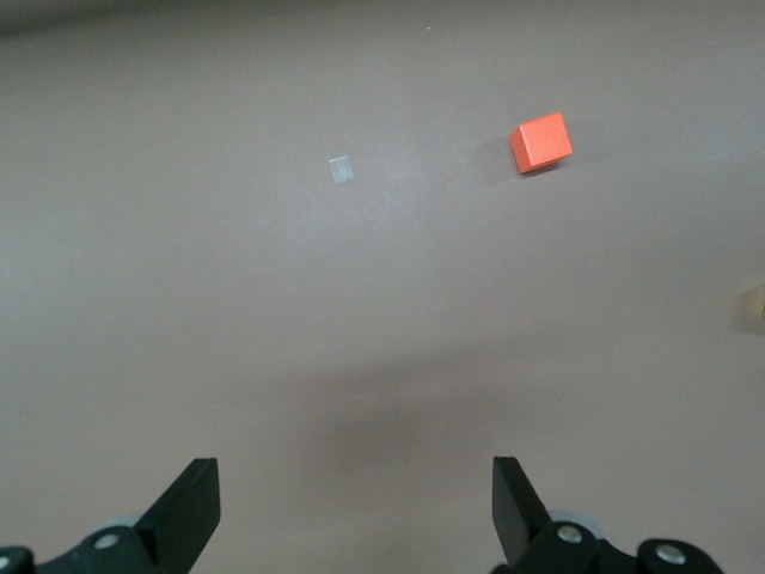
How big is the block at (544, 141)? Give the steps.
Physical span: about 6.3 cm
Endpoints: (512, 152), (567, 134)
Span in the image = sqrt((567 - 512)^2 + (152 - 134)^2) = 58 px
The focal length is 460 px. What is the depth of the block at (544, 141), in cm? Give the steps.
Distance from the camera = focal length * physical span / span in the image = 460 * 6.3 / 58 = 50.0 cm
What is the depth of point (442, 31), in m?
0.557
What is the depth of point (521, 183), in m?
0.570
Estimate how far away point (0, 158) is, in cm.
57.4
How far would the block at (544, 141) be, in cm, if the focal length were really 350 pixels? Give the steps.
Distance from the camera = focal length * physical span / span in the image = 350 * 6.3 / 58 = 38.0 cm
